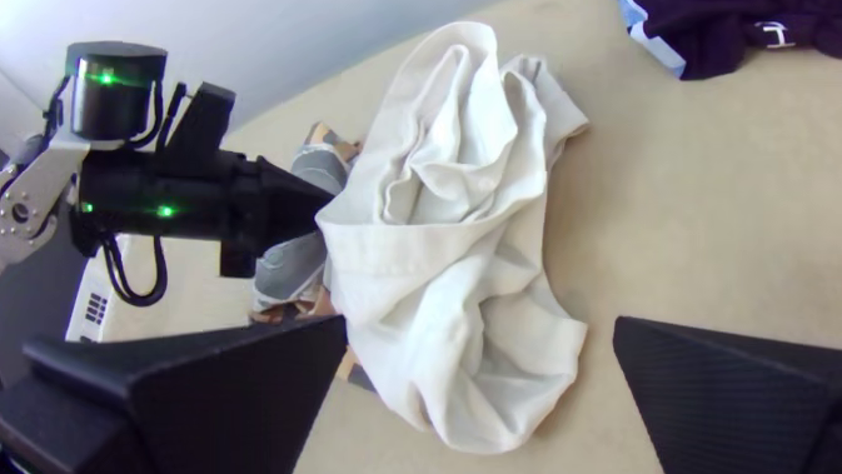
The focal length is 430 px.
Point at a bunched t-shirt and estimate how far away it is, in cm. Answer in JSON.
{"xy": [446, 243], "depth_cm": 22.5}
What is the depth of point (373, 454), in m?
0.262
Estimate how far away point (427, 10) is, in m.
0.600
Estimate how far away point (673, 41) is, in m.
0.282
